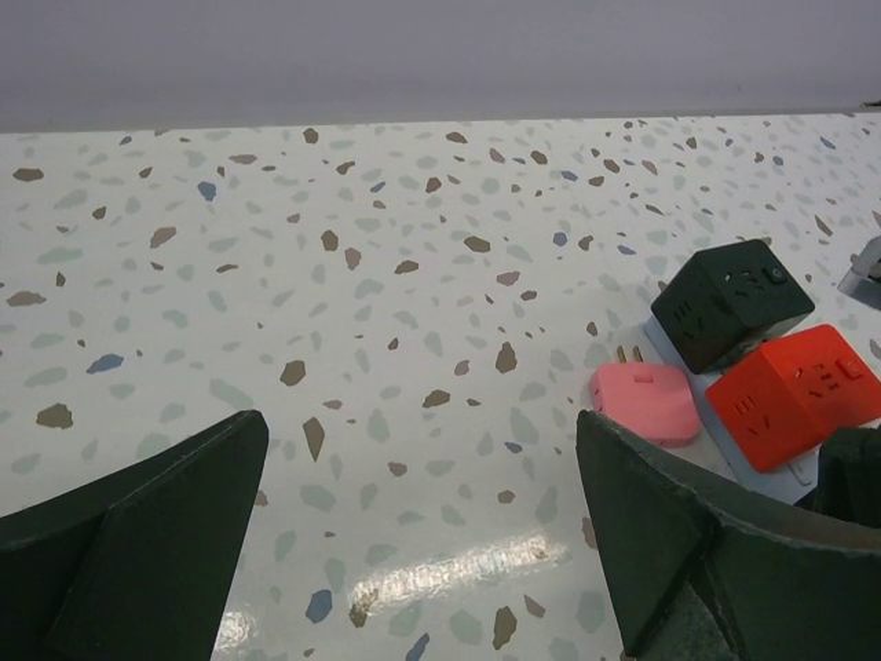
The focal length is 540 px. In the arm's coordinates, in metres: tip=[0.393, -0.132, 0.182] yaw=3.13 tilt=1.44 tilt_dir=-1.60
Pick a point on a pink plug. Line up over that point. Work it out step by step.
Pink plug: at (647, 398)
Where the gripper would land: (389, 558)
Error right in the picture ~ 0.162 m
Error up in the picture ~ 0.099 m
Picture right, in the arm's axes = (cos(yaw), sin(yaw)) = (cos(3.13), sin(3.13)) = (-1.000, 0.012)
Picture up, in the arm's axes = (-sin(yaw), cos(yaw)) = (-0.012, -1.000)
Move = error right * picture right + error up * picture up = 0.162 * (-1.000, 0.012) + 0.099 * (-0.012, -1.000) = (-0.163, -0.097) m
New position = tip + move = (0.393, -0.132) + (-0.163, -0.097) = (0.230, -0.229) m
Length of the move = sqrt((-0.163)**2 + (-0.097)**2) = 0.190 m
Lined up to begin with (within 0.02 m)? 0.190 >= 0.02, so no
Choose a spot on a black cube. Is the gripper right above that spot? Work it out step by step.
Black cube: at (733, 299)
Where the gripper would land: (389, 558)
Error right in the picture ~ 0.191 m
Error up in the picture ~ 0.130 m
Picture right, in the arm's axes = (cos(yaw), sin(yaw)) = (cos(3.13), sin(3.13)) = (-1.000, 0.012)
Picture up, in the arm's axes = (-sin(yaw), cos(yaw)) = (-0.012, -1.000)
Move = error right * picture right + error up * picture up = 0.191 * (-1.000, 0.012) + 0.130 * (-0.012, -1.000) = (-0.193, -0.128) m
New position = tip + move = (0.393, -0.132) + (-0.193, -0.128) = (0.200, -0.260) m
Length of the move = sqrt((-0.193)**2 + (-0.128)**2) = 0.232 m
Lined up (within 0.02 m)? 0.232 >= 0.02, so no
